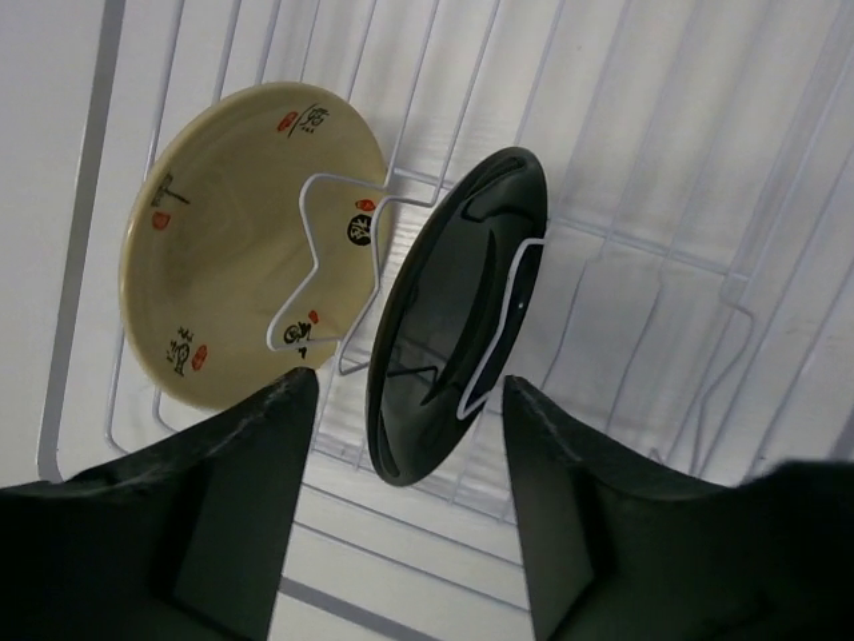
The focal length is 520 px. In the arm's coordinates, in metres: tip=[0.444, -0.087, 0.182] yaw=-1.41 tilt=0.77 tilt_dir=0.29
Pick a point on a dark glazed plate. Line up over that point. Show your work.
Dark glazed plate: pixel (443, 307)
Going straight down, the gripper lands at: (425, 361)
Offset right in the picture ~ 0.006 m
Offset up in the picture ~ 0.019 m
Picture right, in the arm's axes = (cos(yaw), sin(yaw)) = (cos(-1.41), sin(-1.41)) = (0.160, -0.987)
Picture up, in the arm's axes = (-sin(yaw), cos(yaw)) = (0.987, 0.160)
Move = offset right * picture right + offset up * picture up = 0.006 * (0.160, -0.987) + 0.019 * (0.987, 0.160) = (0.020, -0.003) m
Target = tip + move = (0.444, -0.087) + (0.020, -0.003) = (0.464, -0.090) m
Distance to move = sqrt(0.020**2 + (-0.003)**2) = 0.02022 m
Already lined up (within 0.02 m)? 0.02022 >= 0.02, so no
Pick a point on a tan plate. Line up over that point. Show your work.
Tan plate: pixel (215, 253)
Going straight down, the gripper lands at: (425, 361)
Offset right in the picture ~ -0.093 m
Offset up in the picture ~ 0.039 m
Picture right, in the arm's axes = (cos(yaw), sin(yaw)) = (cos(-1.41), sin(-1.41)) = (0.160, -0.987)
Picture up, in the arm's axes = (-sin(yaw), cos(yaw)) = (0.987, 0.160)
Move = offset right * picture right + offset up * picture up = -0.093 * (0.160, -0.987) + 0.039 * (0.987, 0.160) = (0.024, 0.098) m
Target = tip + move = (0.444, -0.087) + (0.024, 0.098) = (0.468, 0.011) m
Distance to move = sqrt(0.024**2 + 0.098**2) = 0.101 m
Already lined up (within 0.02 m)? 0.101 >= 0.02, so no
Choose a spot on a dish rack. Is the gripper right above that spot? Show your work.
Dish rack: pixel (689, 126)
Going straight down, the gripper lands at: (425, 361)
Offset right in the picture ~ 0.119 m
Offset up in the picture ~ 0.105 m
Picture right, in the arm's axes = (cos(yaw), sin(yaw)) = (cos(-1.41), sin(-1.41)) = (0.160, -0.987)
Picture up, in the arm's axes = (-sin(yaw), cos(yaw)) = (0.987, 0.160)
Move = offset right * picture right + offset up * picture up = 0.119 * (0.160, -0.987) + 0.105 * (0.987, 0.160) = (0.123, -0.101) m
Target = tip + move = (0.444, -0.087) + (0.123, -0.101) = (0.567, -0.188) m
Distance to move = sqrt(0.123**2 + (-0.101)**2) = 0.159 m
Lined up (within 0.02 m)? 0.159 >= 0.02, so no
